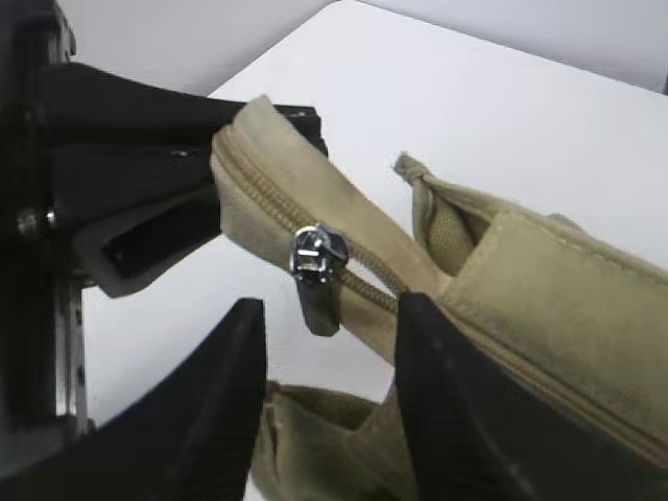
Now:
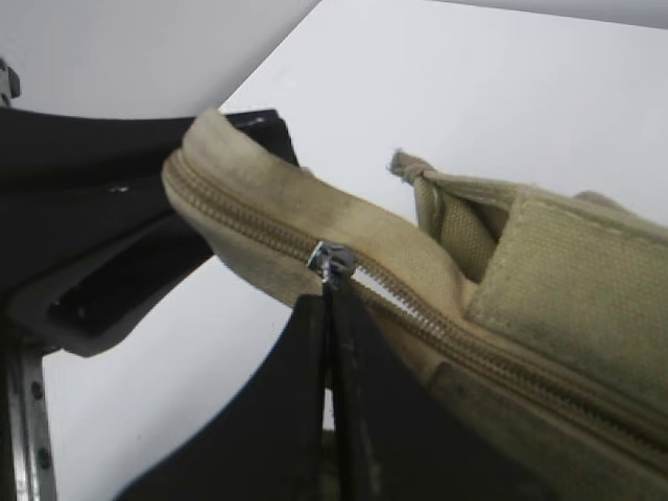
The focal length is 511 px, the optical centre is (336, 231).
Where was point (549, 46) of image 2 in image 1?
[535, 90]
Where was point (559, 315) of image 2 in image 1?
[523, 311]
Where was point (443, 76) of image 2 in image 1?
[434, 101]
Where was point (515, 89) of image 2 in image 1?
[499, 124]
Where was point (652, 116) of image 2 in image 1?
[618, 167]
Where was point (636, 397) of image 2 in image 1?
[577, 385]
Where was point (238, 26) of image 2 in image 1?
[245, 21]
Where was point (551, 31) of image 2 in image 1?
[538, 77]
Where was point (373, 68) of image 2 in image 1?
[370, 83]
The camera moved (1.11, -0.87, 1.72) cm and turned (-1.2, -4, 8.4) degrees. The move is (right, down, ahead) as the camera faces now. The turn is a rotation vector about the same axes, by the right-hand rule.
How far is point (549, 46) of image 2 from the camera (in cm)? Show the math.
Match in image 1: (535, 90)
Lens distortion: small
Corrected for the turn = (535, 90) rotated by (1.2, 4, -8.4) degrees = (554, 43)
Parallax in x = 554 - 549 = 5 px, too small to triangulate
Estimated depth ≈ 38.9 cm
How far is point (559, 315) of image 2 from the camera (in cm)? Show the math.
Match in image 1: (523, 311)
Lens distortion: small
Corrected for the turn = (523, 311) rotated by (1.2, 4, -8.4) degrees = (573, 271)
Parallax in y = 271 - 315 = -44 px
Pixels from centre = 271 - 231 = 40 px
Depth = (focal length * move down - pixels from centre * move ahead) / parallax = (511 * (-0.87) - 40 * 1.72) / (-44) = (-444.57 - 68.8) / (-44) = -513.37 / (-44) = 11.7 cm
